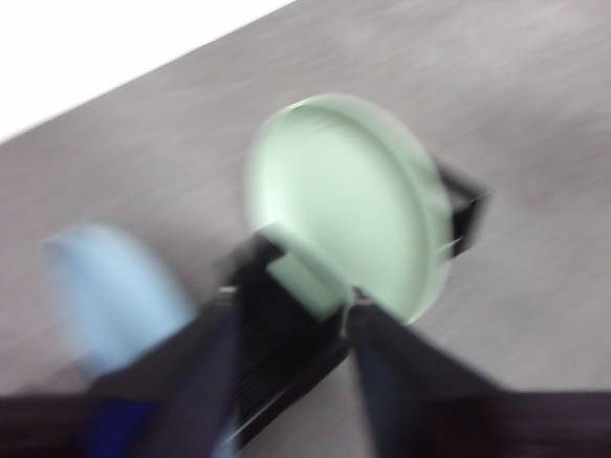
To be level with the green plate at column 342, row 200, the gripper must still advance 27 centimeters.
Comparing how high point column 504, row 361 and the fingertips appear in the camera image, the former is lower.
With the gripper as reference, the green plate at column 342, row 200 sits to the right.
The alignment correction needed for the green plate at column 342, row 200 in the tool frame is 4 centimeters to the right and 7 centimeters down.
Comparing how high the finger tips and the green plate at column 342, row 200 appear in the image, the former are lower.
